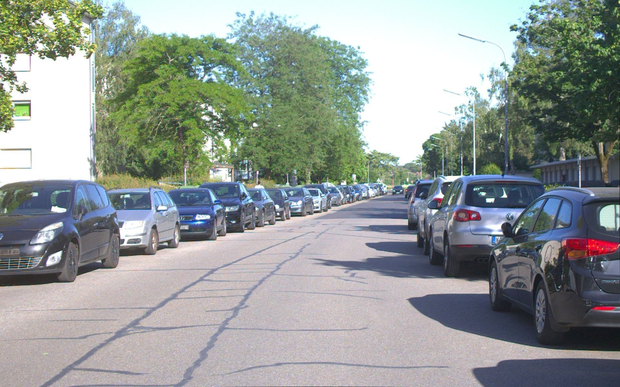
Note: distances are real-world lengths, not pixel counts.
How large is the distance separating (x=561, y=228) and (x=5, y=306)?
7.62 meters

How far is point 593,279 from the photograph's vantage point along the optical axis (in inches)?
377

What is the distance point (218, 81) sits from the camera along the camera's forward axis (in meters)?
68.6

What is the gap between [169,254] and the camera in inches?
981

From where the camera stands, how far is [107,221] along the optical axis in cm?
1887

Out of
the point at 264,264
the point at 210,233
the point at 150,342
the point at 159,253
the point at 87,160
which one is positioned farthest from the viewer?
the point at 87,160

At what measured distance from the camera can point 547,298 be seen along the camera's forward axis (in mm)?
10486

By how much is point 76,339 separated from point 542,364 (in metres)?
4.66

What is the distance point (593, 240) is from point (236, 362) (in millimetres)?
3296

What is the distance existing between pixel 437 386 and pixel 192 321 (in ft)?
14.6

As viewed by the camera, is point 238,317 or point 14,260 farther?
point 14,260

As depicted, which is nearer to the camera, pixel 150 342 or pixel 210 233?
pixel 150 342

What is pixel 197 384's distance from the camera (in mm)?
8540

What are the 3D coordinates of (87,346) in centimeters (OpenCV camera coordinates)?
(-213, 151, 1070)

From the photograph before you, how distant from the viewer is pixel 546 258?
34.7 ft

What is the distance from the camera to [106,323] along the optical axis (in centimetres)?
1241

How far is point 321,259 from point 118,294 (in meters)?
6.90

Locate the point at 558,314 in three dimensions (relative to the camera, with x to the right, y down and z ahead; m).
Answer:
(2.27, 1.13, 10.01)

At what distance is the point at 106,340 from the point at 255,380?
9.42ft

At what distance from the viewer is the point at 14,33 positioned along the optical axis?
25.3 meters

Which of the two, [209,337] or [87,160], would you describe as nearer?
[209,337]

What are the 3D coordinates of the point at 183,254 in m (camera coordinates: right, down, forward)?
(-2.77, 1.43, 24.59)

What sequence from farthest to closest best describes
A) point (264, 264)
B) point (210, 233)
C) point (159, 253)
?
point (210, 233) > point (159, 253) > point (264, 264)
